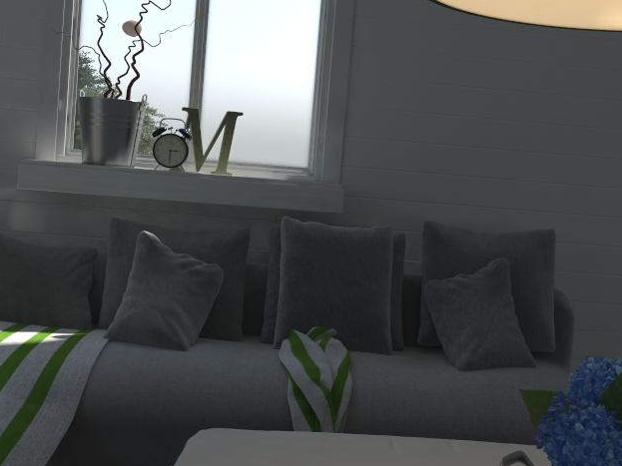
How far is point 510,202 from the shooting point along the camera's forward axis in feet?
14.6

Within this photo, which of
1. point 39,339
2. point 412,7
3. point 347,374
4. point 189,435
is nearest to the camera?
point 189,435

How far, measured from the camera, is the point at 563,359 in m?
4.09

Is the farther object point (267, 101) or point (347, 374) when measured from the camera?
point (267, 101)

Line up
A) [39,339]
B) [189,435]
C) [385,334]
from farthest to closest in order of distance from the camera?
[385,334]
[39,339]
[189,435]

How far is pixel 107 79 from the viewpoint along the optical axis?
4.04 metres

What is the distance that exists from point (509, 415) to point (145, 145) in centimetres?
224

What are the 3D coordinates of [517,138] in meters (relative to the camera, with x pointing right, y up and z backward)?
(1.04, 0.48, -4.42)

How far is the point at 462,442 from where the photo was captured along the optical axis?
2034 mm

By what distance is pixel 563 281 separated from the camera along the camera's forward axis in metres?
4.50

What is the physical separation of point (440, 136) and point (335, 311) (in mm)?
1182

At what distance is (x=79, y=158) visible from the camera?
171 inches

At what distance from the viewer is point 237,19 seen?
4371mm

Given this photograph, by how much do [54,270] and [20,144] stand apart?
0.78 meters

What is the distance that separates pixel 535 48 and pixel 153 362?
2463mm

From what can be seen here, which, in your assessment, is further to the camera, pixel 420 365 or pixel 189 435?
pixel 420 365

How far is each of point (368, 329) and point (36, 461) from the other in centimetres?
150

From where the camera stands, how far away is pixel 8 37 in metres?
4.25

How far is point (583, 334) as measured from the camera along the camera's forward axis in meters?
4.53

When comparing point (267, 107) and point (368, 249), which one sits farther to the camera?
point (267, 107)

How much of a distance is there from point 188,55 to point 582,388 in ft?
11.2

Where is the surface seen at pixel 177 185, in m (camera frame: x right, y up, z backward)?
(-0.61, 0.22, -4.07)

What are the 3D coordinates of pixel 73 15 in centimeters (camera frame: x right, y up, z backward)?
(-115, 105, -430)
